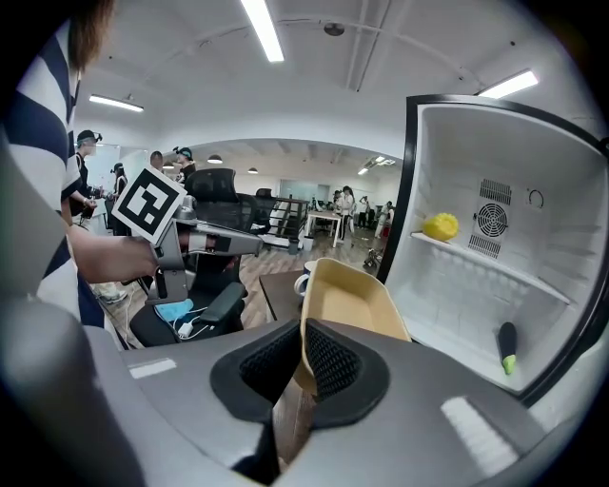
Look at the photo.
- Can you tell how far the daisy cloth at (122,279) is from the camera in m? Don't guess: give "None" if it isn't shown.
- None
